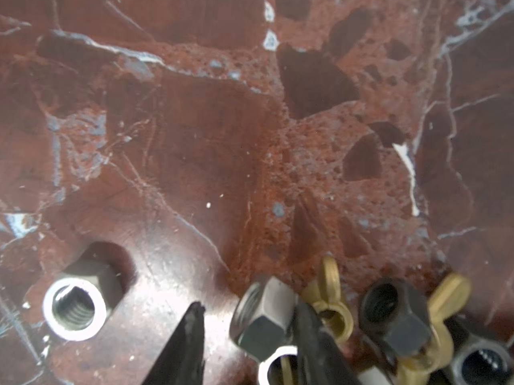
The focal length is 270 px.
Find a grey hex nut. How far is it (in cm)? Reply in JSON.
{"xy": [263, 320], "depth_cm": 8.7}
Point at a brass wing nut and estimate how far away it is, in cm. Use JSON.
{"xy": [328, 307], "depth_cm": 9.7}
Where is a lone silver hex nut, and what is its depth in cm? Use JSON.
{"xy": [75, 309], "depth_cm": 10.7}
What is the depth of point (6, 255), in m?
0.112
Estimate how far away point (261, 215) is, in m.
0.106
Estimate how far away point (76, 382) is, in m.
0.116
